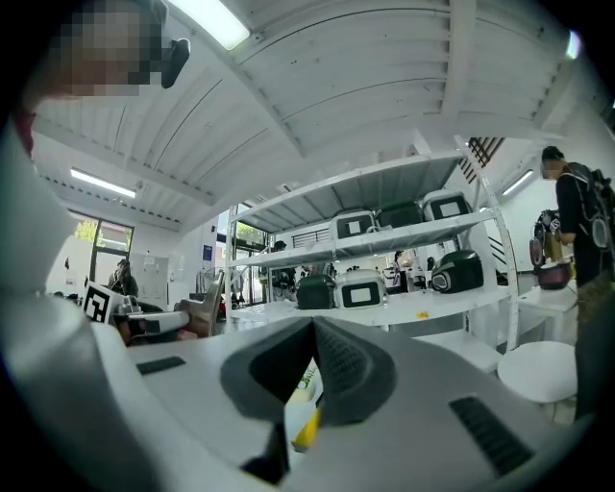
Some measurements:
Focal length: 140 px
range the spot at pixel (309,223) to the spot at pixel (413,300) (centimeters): 122
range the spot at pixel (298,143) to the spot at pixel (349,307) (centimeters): 193
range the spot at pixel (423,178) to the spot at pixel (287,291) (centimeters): 232
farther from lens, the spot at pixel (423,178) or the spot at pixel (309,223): spot at pixel (309,223)
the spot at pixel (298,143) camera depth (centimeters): 165
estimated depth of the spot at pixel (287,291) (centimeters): 234
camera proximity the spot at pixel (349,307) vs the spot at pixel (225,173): spot at pixel (349,307)
